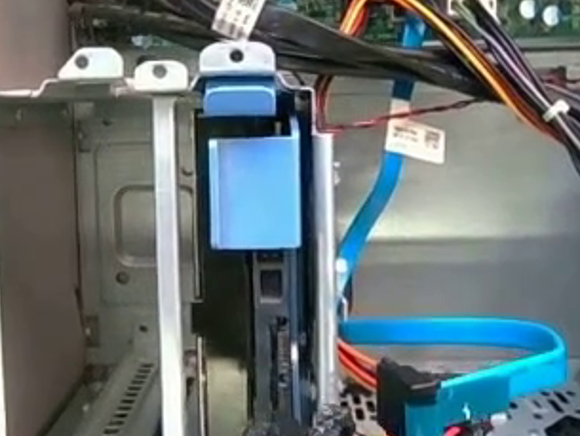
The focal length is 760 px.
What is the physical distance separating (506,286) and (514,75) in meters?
0.117

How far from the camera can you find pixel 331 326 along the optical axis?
0.631 ft

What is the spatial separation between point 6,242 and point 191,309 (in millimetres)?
83

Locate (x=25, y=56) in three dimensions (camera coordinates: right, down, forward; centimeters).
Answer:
(-9.0, -5.5, 25.0)

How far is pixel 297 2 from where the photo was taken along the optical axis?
11.99 inches

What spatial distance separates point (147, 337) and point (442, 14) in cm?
18.4

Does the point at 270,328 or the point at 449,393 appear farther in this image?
the point at 270,328

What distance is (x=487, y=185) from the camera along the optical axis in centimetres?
33.7

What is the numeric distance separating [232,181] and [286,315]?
3.6 cm

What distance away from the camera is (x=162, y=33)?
0.835 feet

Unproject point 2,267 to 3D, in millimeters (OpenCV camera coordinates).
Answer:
(-89, 15, 231)

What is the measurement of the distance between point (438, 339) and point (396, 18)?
13.6cm

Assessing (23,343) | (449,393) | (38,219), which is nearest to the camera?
(449,393)

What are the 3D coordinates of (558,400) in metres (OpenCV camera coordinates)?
(0.111, 0.075, 0.326)

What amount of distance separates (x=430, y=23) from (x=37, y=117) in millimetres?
146

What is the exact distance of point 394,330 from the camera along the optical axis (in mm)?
234

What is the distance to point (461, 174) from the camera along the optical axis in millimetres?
336

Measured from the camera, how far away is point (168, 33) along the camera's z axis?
254mm

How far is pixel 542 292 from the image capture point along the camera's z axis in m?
0.344

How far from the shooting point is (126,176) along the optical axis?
329 millimetres

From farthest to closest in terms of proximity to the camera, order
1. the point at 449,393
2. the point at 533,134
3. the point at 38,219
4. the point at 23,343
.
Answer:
1. the point at 533,134
2. the point at 38,219
3. the point at 23,343
4. the point at 449,393

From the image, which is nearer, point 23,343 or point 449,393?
point 449,393

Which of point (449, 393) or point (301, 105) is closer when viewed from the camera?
point (449, 393)
